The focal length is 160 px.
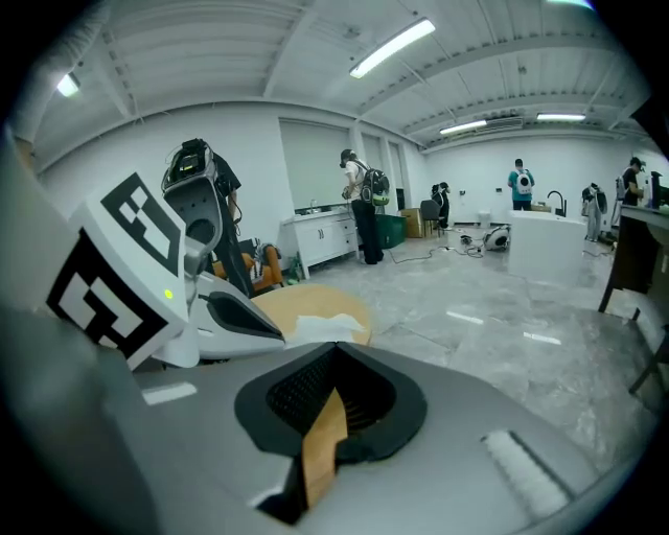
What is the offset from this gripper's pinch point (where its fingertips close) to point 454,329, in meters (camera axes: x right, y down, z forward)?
(0.669, 0.290, 0.624)

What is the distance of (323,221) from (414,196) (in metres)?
2.96

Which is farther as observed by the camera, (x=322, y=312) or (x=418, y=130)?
(x=418, y=130)

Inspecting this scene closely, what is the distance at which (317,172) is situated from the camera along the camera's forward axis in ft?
7.69

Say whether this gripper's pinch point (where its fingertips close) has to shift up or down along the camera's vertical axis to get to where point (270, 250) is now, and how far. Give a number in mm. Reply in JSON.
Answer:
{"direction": "up", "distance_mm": 226}

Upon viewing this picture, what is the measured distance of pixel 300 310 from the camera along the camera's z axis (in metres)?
0.45

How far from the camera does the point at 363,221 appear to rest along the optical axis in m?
1.83

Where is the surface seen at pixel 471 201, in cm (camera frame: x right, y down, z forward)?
(347.6, -170.9, 312.0)

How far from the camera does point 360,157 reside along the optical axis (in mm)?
2597

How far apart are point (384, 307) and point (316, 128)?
2943 millimetres

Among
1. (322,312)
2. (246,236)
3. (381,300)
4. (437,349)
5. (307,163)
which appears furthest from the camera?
(307,163)

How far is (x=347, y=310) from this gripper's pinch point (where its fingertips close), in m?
0.31

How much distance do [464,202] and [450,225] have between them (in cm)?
72.8

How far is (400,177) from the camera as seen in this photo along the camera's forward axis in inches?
136.80

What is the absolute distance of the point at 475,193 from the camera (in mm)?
2988

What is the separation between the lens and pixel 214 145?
138.1cm

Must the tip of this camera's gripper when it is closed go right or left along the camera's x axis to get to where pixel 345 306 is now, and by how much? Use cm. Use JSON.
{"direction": "right", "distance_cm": 3.5}

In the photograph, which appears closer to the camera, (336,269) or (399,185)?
(336,269)

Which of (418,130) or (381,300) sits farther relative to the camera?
(418,130)

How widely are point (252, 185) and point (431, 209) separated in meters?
2.94

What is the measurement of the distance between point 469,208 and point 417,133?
7.537 ft

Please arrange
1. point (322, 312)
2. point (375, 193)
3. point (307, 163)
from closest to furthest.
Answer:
point (322, 312)
point (375, 193)
point (307, 163)

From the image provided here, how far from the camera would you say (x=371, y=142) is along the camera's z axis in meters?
2.84

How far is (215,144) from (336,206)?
6.608ft

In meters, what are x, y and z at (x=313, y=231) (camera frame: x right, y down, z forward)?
(-0.270, -0.445, 1.879)

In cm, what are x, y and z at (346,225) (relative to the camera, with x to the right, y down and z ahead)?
(15.4, -59.3, 213.8)

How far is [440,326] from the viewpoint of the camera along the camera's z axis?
78.5cm
